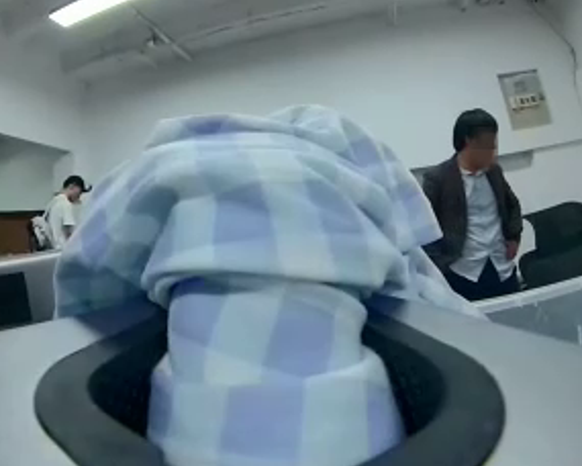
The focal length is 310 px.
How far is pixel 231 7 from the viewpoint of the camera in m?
2.344

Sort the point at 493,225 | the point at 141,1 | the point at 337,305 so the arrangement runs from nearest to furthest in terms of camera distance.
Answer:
the point at 337,305
the point at 493,225
the point at 141,1

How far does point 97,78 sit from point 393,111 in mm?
3655

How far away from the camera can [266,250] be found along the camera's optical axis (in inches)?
3.03

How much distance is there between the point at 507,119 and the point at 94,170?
14.838 feet

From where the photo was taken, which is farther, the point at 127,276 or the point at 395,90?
the point at 395,90

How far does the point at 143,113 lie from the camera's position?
3.113m

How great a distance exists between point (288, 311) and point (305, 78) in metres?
3.031

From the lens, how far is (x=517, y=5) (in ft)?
7.099

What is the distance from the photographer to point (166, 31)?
251.0cm

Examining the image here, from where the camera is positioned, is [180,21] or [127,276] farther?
[180,21]

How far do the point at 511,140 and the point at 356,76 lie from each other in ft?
5.107

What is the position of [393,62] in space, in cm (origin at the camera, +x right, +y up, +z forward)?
(100.4, 154.3, 252.8)

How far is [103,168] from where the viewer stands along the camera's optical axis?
10.888ft

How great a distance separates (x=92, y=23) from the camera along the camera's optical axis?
236.5cm

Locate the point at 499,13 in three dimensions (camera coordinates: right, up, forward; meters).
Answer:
(2.160, 1.989, 2.227)

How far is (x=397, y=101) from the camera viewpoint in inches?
101.40

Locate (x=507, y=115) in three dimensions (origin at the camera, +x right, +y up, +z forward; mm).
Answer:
(2001, 931, 2374)

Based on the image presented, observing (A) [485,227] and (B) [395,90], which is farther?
(B) [395,90]

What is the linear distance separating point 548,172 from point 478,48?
132.7 cm

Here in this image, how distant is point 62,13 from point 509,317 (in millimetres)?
2887

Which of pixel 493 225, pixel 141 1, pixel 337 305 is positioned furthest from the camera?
pixel 141 1

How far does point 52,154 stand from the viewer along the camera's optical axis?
3.412 m
